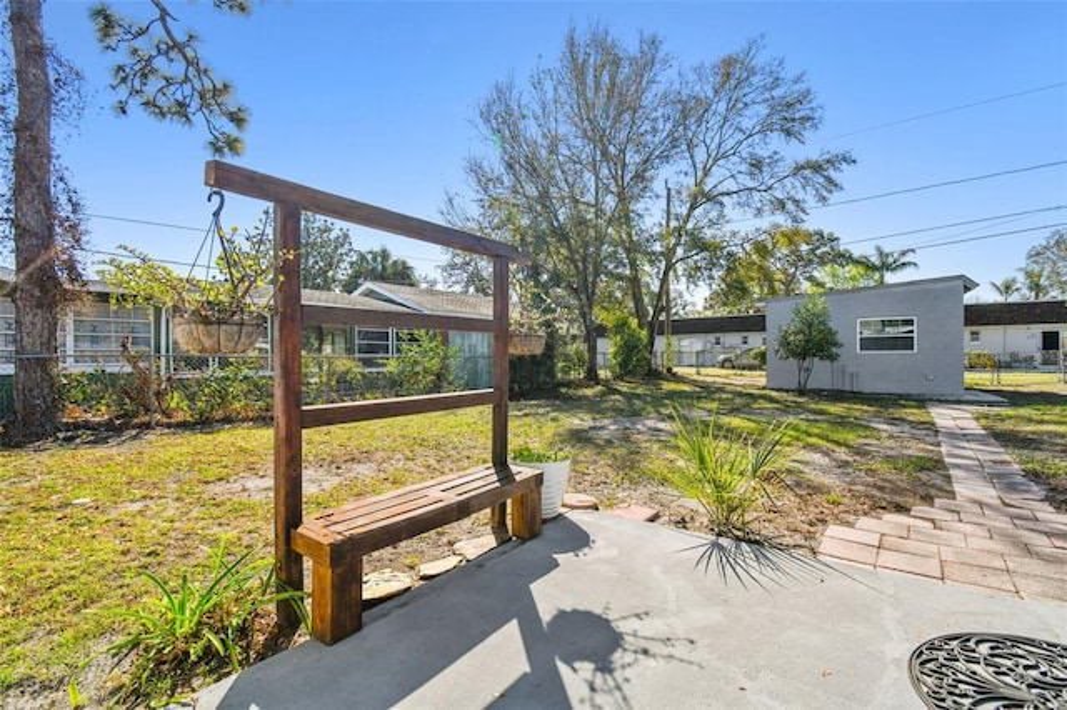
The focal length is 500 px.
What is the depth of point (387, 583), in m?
2.539
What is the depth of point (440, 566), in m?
2.799
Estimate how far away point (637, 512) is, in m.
3.705
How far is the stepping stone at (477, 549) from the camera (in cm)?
311.0
